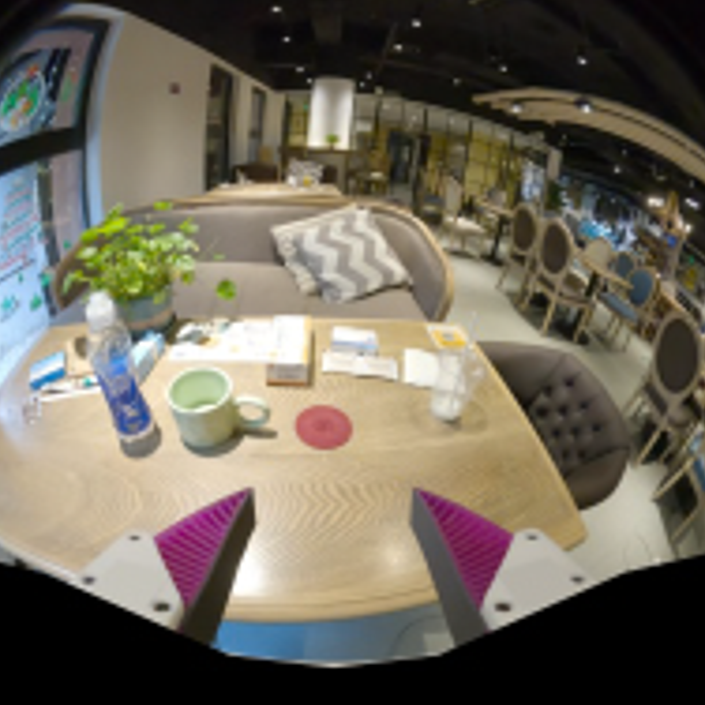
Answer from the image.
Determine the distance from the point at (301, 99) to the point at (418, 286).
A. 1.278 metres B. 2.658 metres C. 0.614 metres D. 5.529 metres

D

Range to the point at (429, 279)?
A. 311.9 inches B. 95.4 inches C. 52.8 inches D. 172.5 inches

C

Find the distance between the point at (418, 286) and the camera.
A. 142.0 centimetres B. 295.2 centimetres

A

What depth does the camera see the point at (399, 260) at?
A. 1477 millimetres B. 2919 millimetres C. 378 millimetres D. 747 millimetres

A

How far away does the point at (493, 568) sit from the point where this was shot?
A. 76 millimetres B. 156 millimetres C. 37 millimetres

A

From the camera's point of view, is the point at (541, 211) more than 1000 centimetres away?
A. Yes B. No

B

